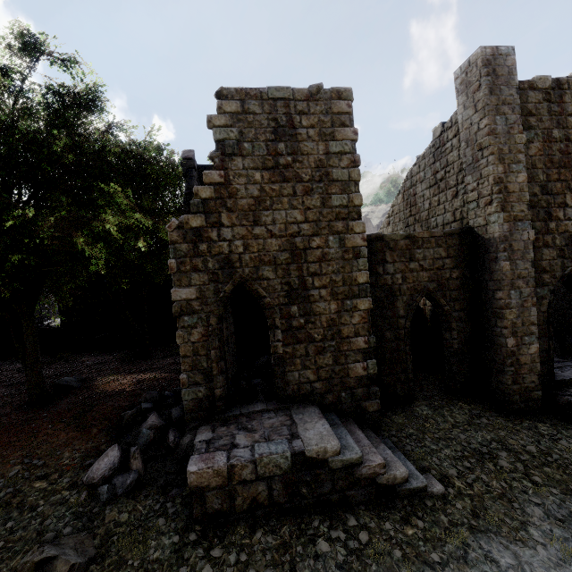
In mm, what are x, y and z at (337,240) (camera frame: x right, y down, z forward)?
(1627, -1429, 9055)

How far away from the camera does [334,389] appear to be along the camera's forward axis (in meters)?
9.09

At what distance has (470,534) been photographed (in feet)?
20.1

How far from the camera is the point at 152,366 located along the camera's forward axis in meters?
14.8

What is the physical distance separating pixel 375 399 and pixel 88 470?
836 centimetres

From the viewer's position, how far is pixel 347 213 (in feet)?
29.9

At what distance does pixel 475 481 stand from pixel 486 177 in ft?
31.2

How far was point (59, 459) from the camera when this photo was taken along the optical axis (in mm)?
7777

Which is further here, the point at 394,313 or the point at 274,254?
the point at 394,313

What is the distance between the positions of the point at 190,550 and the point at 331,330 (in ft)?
20.1

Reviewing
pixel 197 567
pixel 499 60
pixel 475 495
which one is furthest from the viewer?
pixel 499 60

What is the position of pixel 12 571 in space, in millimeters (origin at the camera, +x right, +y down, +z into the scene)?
(-5083, 5316, 5324)

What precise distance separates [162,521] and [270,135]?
405 inches

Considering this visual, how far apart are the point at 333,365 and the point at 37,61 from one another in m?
12.8

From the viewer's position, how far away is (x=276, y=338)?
8.77m

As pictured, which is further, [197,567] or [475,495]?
[475,495]

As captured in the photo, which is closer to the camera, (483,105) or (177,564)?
(177,564)

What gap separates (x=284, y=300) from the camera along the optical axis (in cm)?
881

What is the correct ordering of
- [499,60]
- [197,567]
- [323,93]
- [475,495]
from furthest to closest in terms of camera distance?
[499,60] > [323,93] > [475,495] > [197,567]

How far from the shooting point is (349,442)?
7129 millimetres

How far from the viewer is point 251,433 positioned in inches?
294

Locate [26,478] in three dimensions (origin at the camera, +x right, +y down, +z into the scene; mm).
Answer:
(-6536, 4848, 7199)

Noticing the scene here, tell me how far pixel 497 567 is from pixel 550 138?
13122 mm
